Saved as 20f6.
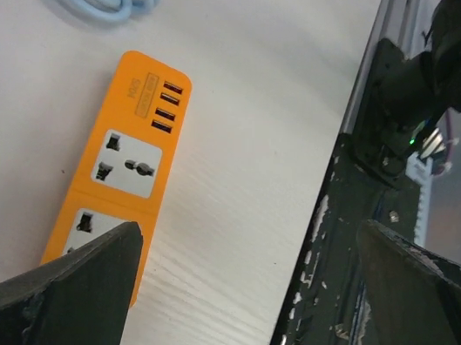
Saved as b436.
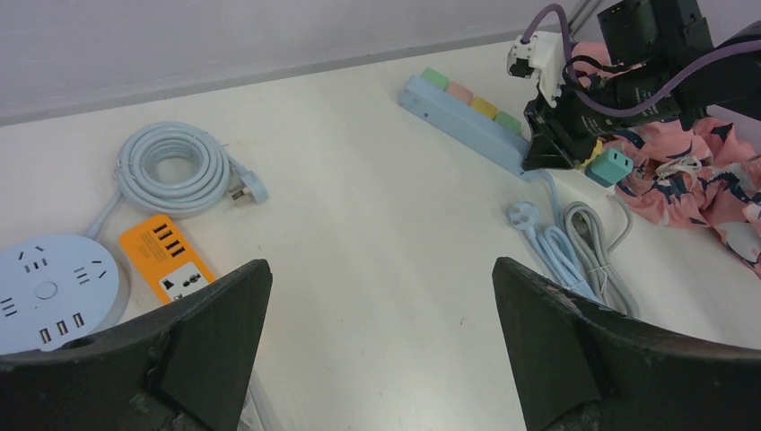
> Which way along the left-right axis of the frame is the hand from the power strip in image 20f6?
Right.
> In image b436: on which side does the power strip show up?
Left.
